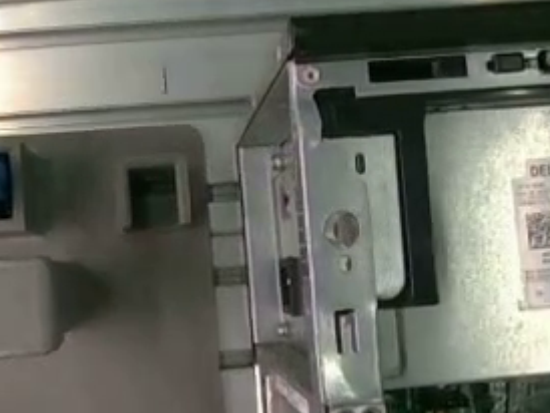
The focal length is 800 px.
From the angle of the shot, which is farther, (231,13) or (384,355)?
(231,13)

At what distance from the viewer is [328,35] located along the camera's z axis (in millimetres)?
214

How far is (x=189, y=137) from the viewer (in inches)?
14.78

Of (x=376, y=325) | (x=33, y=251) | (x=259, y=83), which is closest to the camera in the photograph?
(x=376, y=325)

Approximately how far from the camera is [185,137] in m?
0.375

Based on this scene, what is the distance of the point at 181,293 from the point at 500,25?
200 mm

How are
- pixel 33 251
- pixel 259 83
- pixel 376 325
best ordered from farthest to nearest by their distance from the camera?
pixel 259 83
pixel 33 251
pixel 376 325

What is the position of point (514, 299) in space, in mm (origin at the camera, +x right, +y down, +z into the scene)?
(66, 26, 229)

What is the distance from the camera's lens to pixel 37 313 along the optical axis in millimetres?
223

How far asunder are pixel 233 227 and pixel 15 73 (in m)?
0.128

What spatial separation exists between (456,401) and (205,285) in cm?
12.5

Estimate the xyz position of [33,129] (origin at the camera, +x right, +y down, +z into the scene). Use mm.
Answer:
(-115, -37, 370)

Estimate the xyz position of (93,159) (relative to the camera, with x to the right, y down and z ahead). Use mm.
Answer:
(-85, -22, 366)

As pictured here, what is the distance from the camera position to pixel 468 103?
0.228m

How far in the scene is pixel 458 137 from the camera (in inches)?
9.03

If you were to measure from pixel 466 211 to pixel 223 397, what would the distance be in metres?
0.184

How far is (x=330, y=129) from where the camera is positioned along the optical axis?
214 millimetres

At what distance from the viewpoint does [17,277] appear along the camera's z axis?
0.223 m

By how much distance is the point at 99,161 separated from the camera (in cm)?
36.6

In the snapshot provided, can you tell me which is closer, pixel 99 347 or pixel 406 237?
pixel 406 237

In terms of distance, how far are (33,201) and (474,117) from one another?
0.198 meters

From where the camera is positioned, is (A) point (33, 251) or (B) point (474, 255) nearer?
(B) point (474, 255)

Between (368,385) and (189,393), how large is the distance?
173 mm
